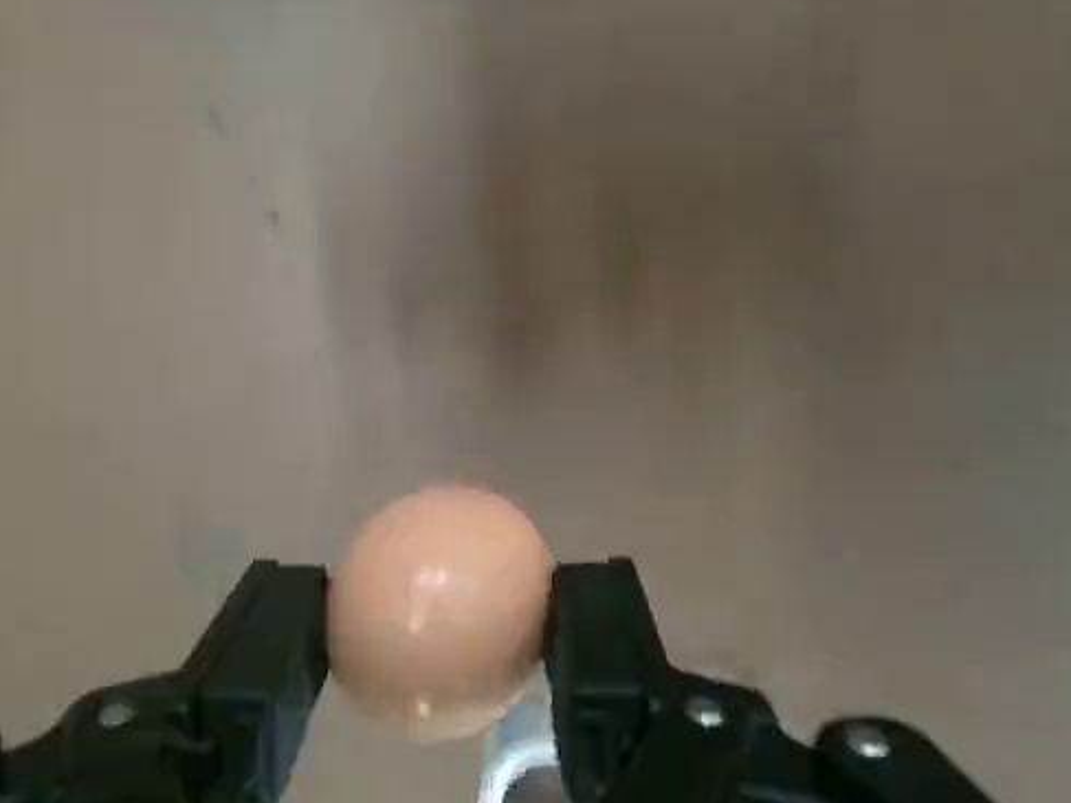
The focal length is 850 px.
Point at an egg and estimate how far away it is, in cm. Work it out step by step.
Pixel: (438, 586)
Endpoints: (416, 740), (455, 488)
Size in the image = √((455 - 416)² + (740 - 488)²) = 255 px
Physical size ≈ 3.8 cm
Depth = focal length × physical size / size in the image = 850 × 3.8 / 255 = 12.7 cm
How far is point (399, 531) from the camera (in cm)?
13.1
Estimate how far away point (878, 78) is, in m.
0.26
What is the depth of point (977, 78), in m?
0.26
